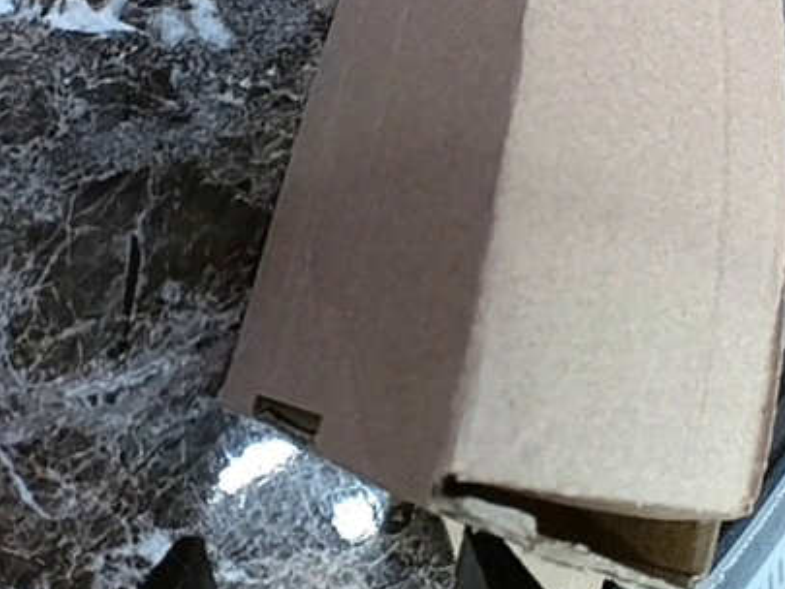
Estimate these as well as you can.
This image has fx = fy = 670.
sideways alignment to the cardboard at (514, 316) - Right 1.6 centimetres.
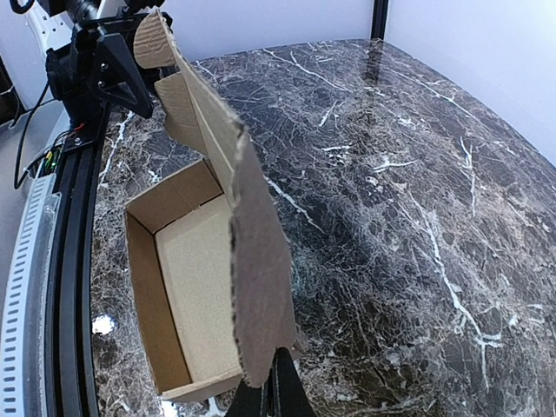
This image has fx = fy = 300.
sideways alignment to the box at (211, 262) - Left 5.2 centimetres.
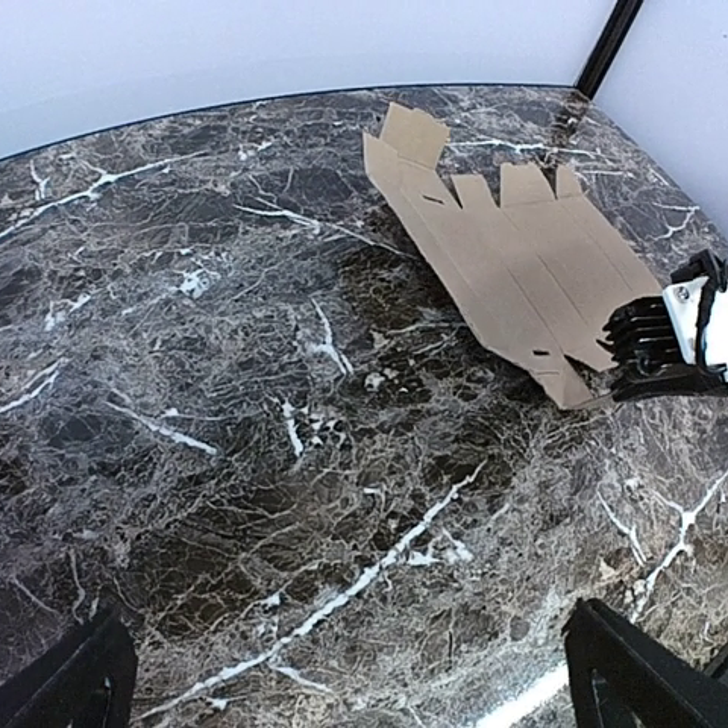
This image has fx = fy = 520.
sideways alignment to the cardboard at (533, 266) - Right 17.9 centimetres.
